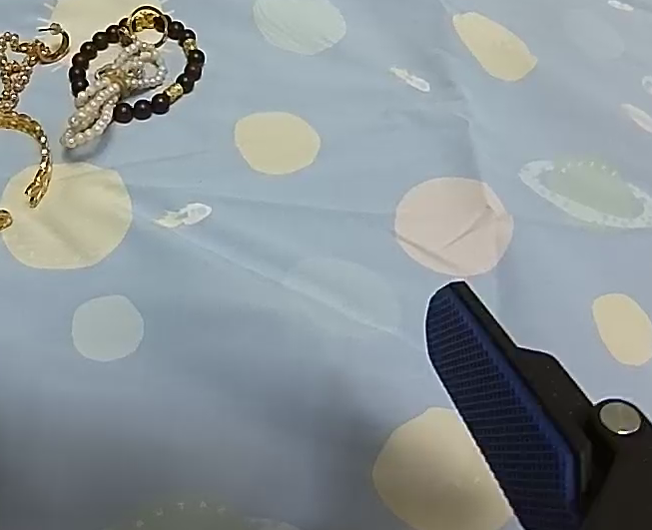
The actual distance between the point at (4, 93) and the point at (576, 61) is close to 0.293 m.
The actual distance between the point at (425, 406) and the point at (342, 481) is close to 0.037 m.
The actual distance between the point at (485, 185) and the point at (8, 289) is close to 0.191 m.
